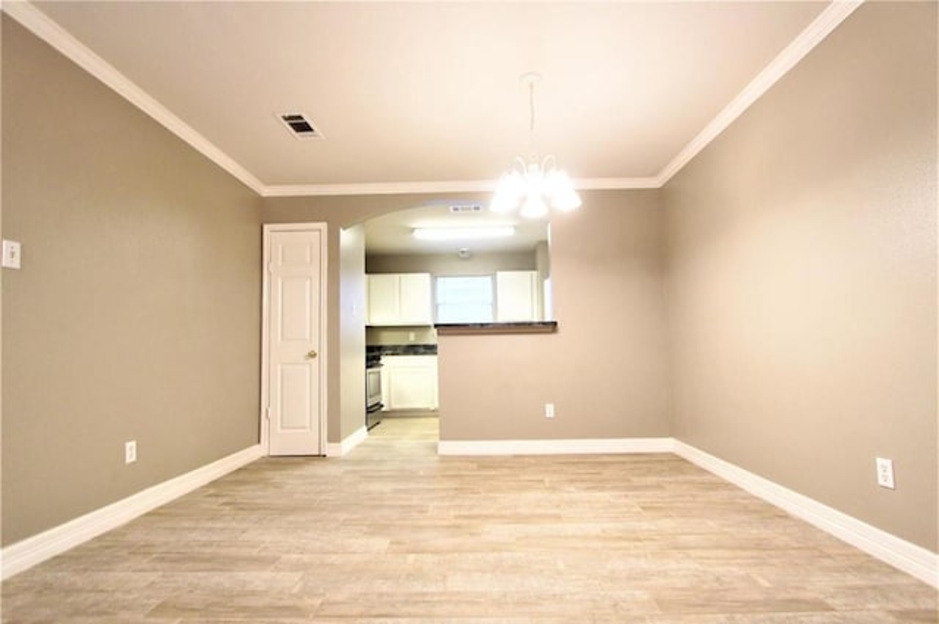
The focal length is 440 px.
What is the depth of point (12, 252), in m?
1.86
